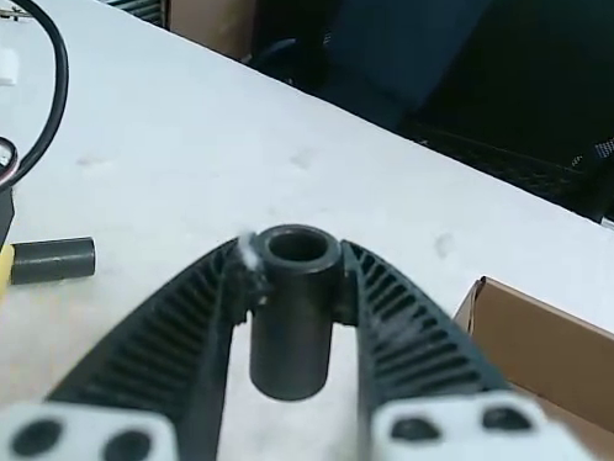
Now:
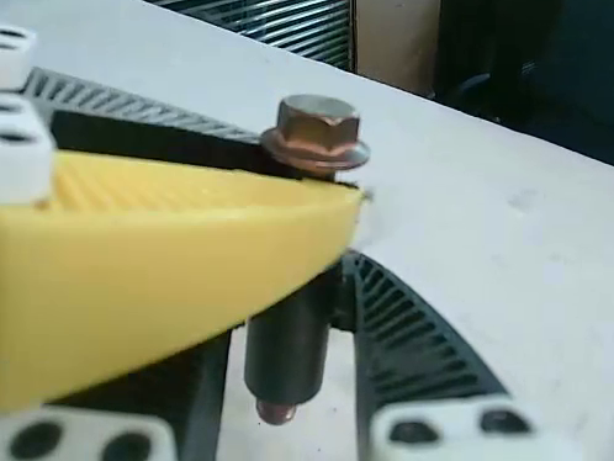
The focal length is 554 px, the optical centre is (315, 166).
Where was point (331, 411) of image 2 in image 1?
hidden
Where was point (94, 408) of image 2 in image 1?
on the gripper
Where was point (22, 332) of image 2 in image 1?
out of view
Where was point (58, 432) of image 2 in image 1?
on the gripper
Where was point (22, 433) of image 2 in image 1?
on the gripper
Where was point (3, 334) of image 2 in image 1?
out of view
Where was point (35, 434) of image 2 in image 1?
on the gripper
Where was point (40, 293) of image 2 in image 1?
out of view
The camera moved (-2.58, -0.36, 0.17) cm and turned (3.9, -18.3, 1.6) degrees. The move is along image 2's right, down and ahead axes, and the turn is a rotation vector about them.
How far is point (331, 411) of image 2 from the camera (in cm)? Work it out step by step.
Match in image 1: hidden, so can't triangulate
Estimated depth ~ 25.1 cm
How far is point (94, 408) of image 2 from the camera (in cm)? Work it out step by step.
Match in image 1: it moves with the camera, so can't triangulate
Estimated depth ~ 7.9 cm
